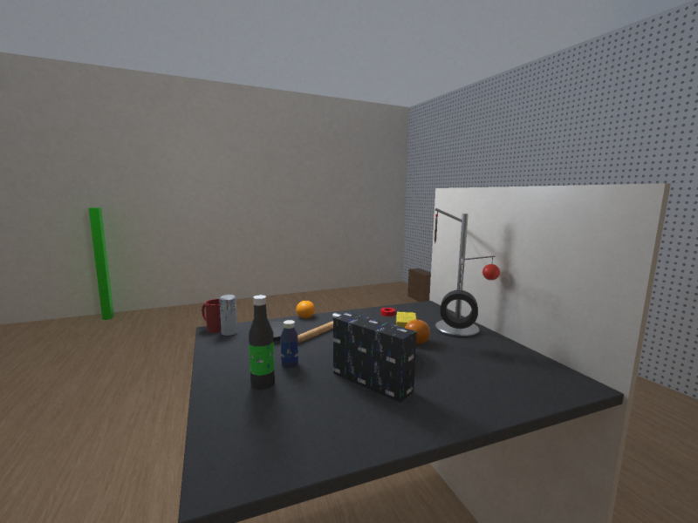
Measured from the camera, the closer of the mug at (212, 315) and the bottle at (289, 345) is the bottle.
The point at (270, 329) sits 875 mm from the camera.
The Euclidean distance from the point at (441, 212) to the bottle at (289, 345) measures 678 mm.
Between the point at (627, 239) and the point at (43, 452), the greater distance from the camera belongs to the point at (43, 452).
The depth of the point at (441, 212) is 1224 mm.
Along the camera's viewing axis, the point at (381, 348) is 843 mm out.
